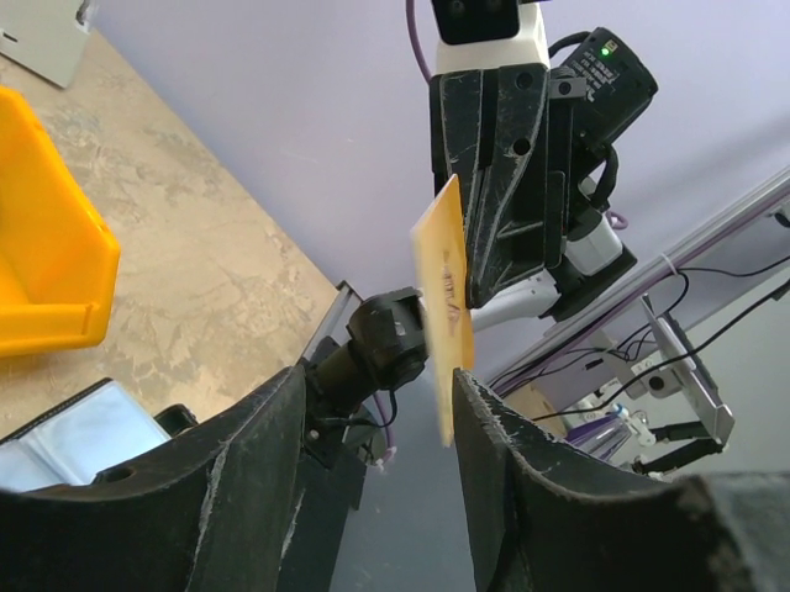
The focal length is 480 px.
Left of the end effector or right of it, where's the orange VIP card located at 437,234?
right
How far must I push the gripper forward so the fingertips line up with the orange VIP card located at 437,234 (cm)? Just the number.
3.6
